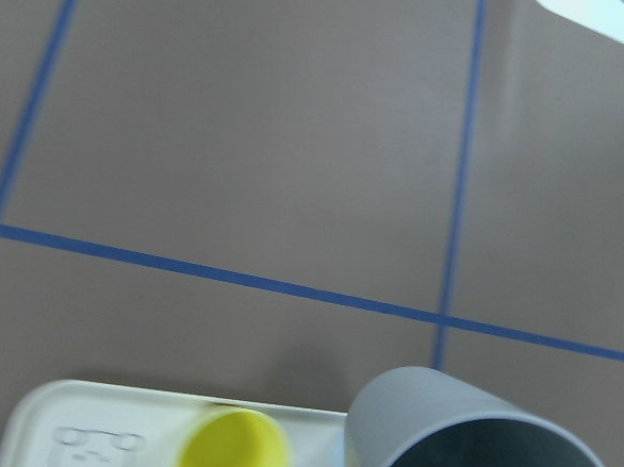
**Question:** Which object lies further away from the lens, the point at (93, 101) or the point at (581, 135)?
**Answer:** The point at (581, 135)

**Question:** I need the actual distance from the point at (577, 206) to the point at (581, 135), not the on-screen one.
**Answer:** 9.1cm

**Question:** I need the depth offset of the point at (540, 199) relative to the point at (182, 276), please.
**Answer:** 14.0cm

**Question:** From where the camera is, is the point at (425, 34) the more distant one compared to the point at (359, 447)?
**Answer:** Yes

